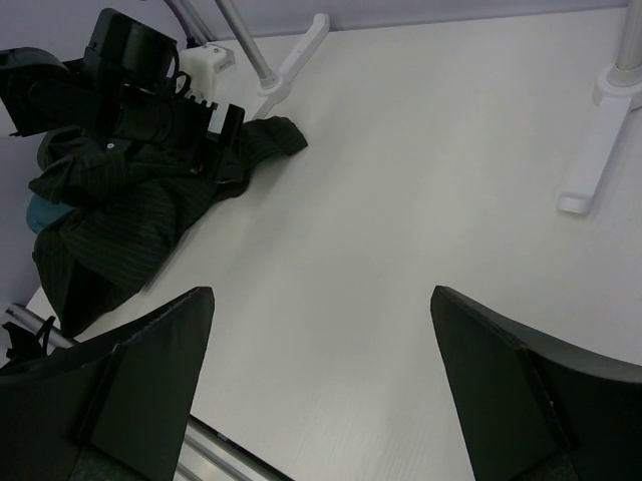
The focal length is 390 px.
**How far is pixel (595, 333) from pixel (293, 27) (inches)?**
The distance is about 30.9 in.

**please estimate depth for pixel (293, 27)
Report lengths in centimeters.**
Its depth is about 83.0 cm.

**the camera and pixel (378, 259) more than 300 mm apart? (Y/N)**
Y

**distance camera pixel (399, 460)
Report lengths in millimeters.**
380 mm or so.

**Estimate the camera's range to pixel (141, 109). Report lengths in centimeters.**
Approximately 41.5 cm.

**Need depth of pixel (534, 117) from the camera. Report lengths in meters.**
Around 0.498 m.

